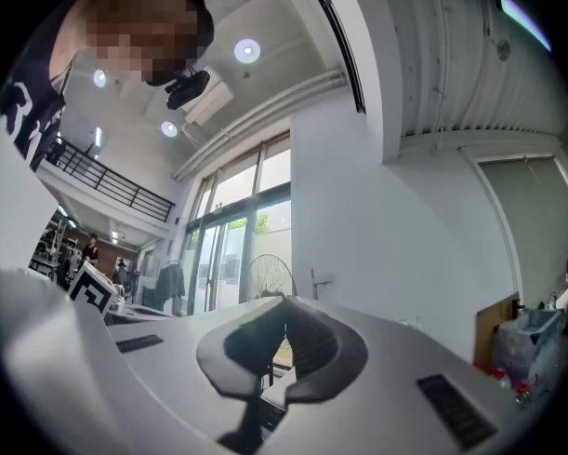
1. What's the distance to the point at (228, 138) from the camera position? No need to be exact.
Close to 142 inches.
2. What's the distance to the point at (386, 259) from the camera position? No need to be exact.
Close to 45 inches.
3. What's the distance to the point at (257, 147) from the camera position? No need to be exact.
Close to 146 inches.
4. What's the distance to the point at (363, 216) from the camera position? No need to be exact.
Close to 55 inches.
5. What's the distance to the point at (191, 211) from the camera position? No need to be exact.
Close to 166 inches.
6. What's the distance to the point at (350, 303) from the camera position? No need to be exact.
Close to 45 inches.
